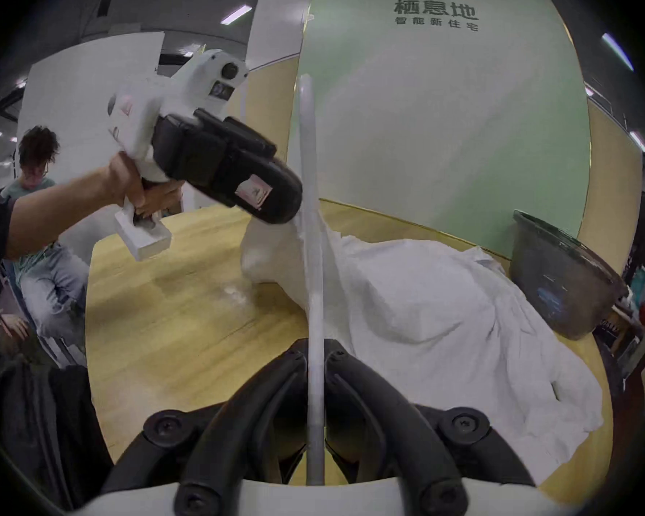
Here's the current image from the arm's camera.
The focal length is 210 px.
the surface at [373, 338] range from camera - 21.1 cm
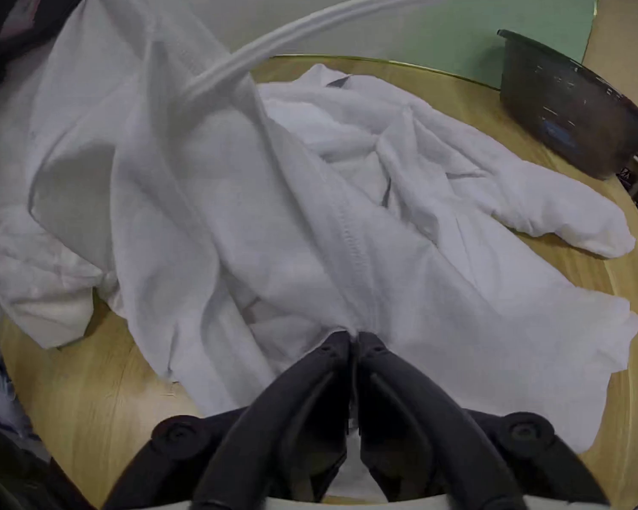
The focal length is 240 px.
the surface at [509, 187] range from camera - 15.6 cm
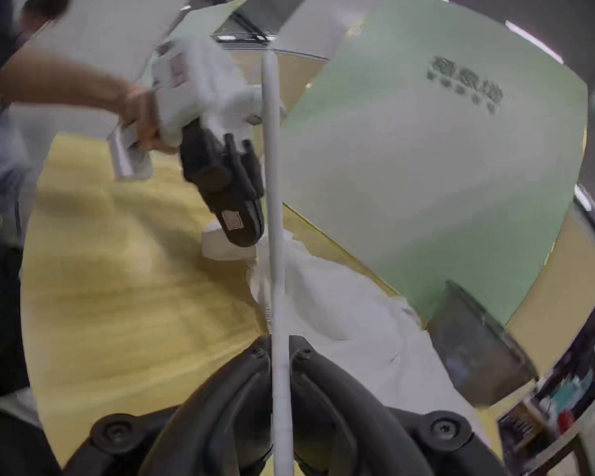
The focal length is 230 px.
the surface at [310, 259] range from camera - 46.7 cm
